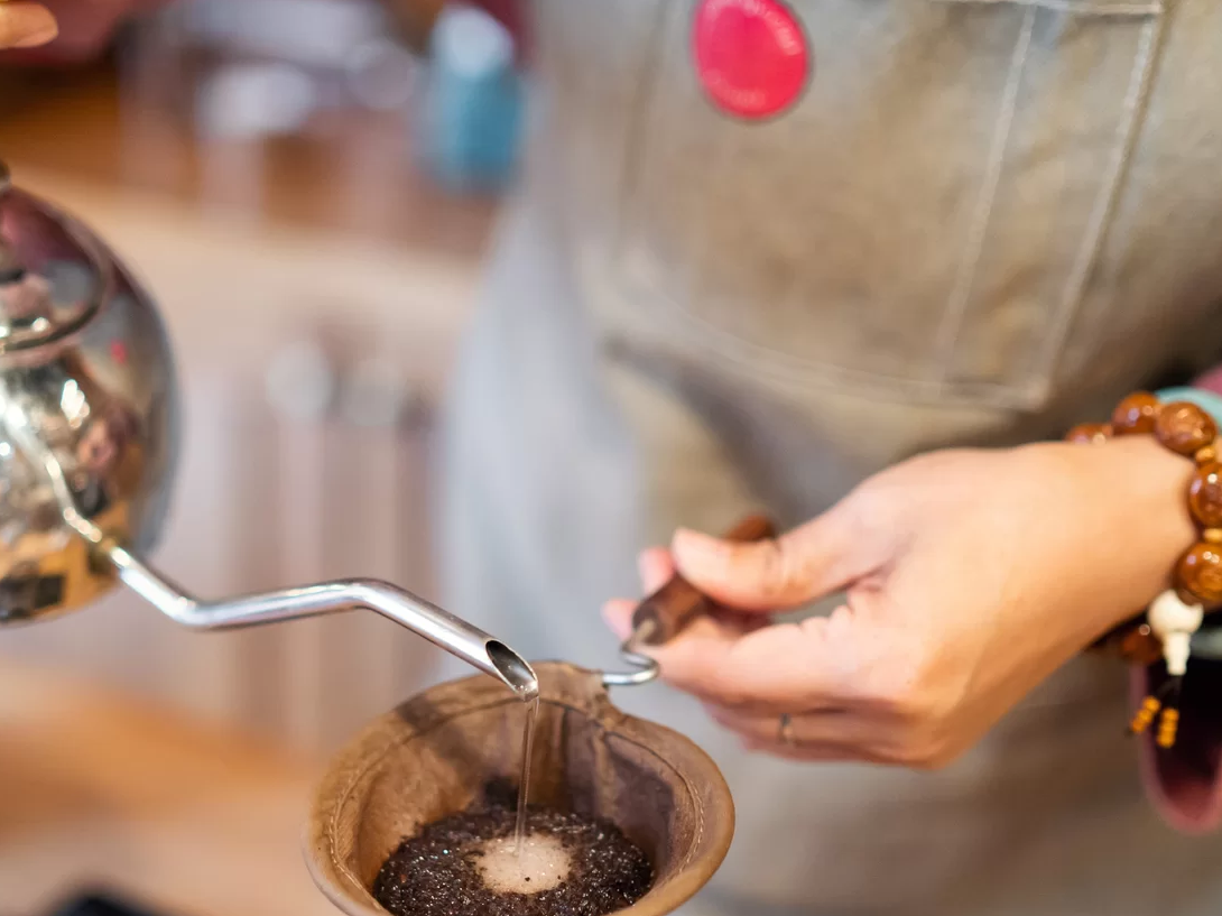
- distance camera the beaded bracelet seen at column 1192, row 566
In m, please. Round it.
- From the viewpoint of this photo, the beaded bracelet seen at column 1192, row 566 is 0.76 meters away.
- Now determine: the surface at column 683, row 461 or the cloth coffee filter, which is farther from the camera?
- Between the surface at column 683, row 461 and the cloth coffee filter, the greater distance from the camera belongs to the surface at column 683, row 461.
- Please tell me the depth of the surface at column 761, row 310 as seen from the camera. In m, please. Round it.
- From the lens, the surface at column 761, row 310 is about 0.87 meters away.
